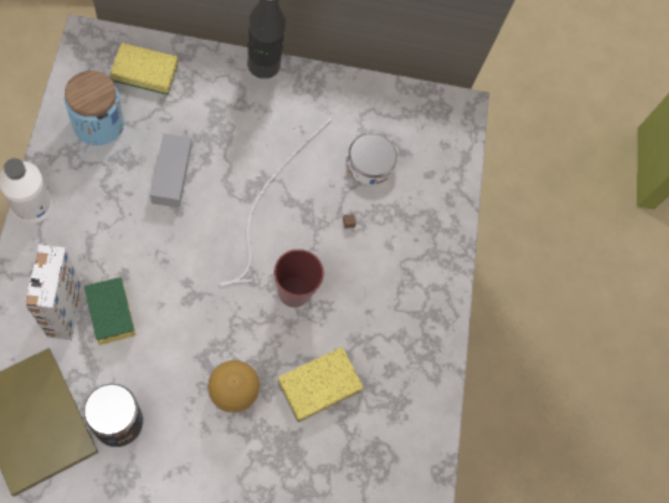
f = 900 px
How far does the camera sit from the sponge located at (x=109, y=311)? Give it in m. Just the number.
1.39
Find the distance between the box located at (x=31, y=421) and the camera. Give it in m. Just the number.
1.33
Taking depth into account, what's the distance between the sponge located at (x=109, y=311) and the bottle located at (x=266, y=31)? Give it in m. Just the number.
0.51
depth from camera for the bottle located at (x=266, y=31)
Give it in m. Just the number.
1.47
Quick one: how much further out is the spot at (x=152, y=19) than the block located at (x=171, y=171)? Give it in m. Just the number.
0.35
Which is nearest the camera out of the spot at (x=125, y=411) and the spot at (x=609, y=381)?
spot at (x=125, y=411)
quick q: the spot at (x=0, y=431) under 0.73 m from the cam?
no
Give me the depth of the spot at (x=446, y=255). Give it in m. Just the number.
1.52
